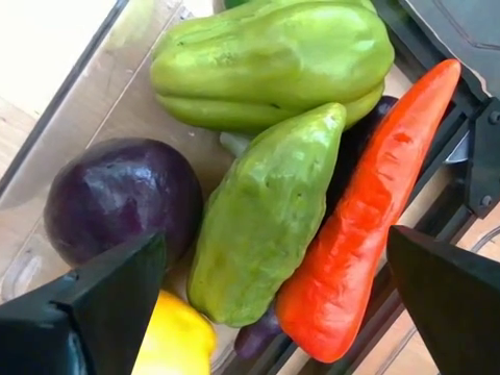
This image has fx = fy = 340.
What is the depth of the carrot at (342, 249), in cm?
15.5
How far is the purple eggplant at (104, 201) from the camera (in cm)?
14.0
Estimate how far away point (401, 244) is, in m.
0.097
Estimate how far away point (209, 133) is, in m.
0.189
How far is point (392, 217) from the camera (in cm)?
14.7
